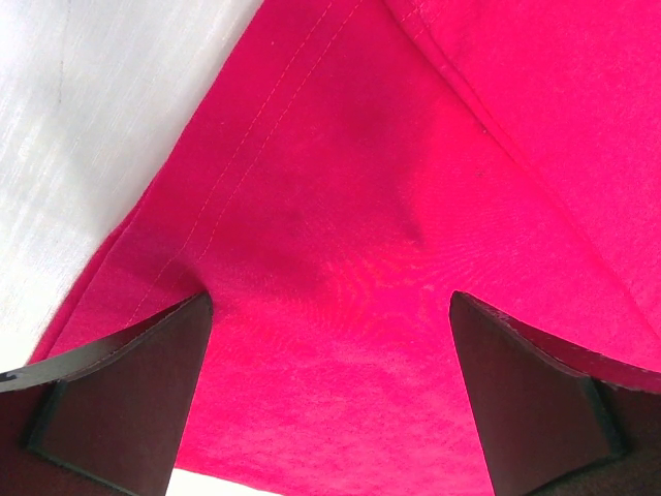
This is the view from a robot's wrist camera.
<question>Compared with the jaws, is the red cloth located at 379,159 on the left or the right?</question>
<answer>right</answer>
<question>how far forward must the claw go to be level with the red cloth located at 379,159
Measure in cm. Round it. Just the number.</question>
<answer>3</answer>
